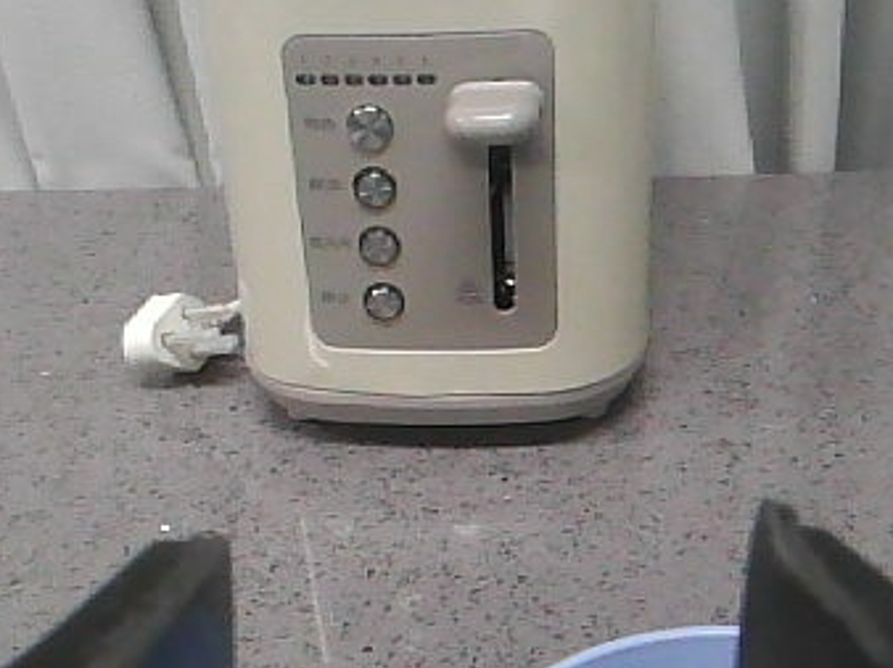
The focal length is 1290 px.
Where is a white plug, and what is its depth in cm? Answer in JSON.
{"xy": [173, 334], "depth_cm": 50.0}
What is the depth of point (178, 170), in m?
0.692
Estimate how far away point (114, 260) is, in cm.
61.7
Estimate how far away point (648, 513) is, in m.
0.430
